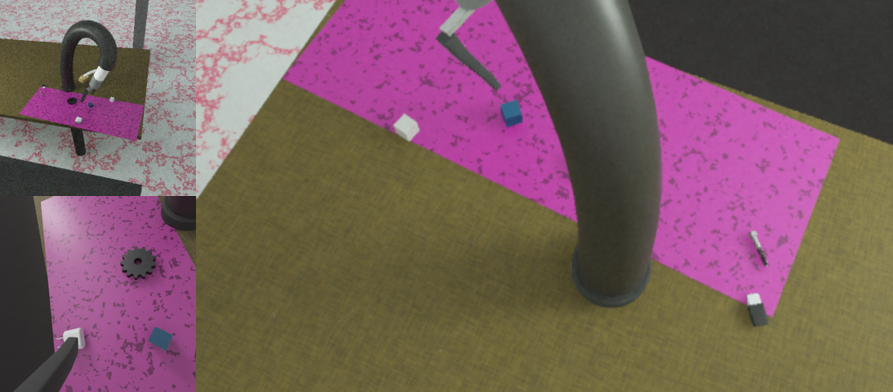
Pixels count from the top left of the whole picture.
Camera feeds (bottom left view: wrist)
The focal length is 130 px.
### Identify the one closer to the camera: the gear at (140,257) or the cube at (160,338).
the cube

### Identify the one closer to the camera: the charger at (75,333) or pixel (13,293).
the charger at (75,333)

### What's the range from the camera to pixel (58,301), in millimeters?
243 mm

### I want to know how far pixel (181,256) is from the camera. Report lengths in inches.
8.0 in

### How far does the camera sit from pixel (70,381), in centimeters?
19.8 cm

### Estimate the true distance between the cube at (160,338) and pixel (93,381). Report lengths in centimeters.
11.6 cm

